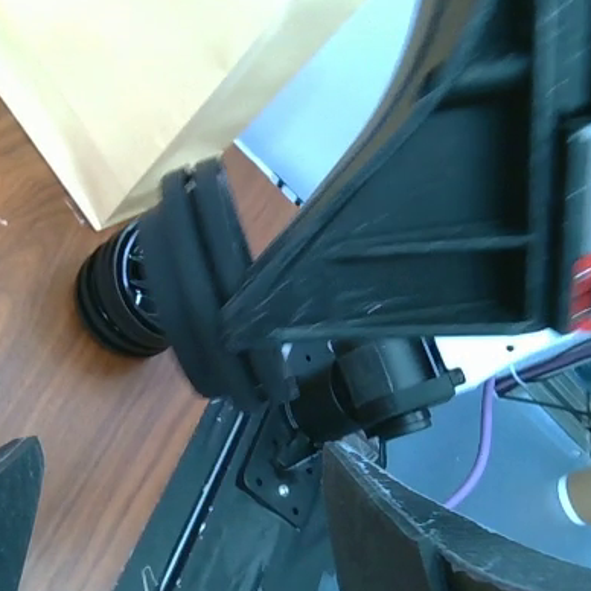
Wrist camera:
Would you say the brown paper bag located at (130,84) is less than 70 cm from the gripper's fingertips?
yes

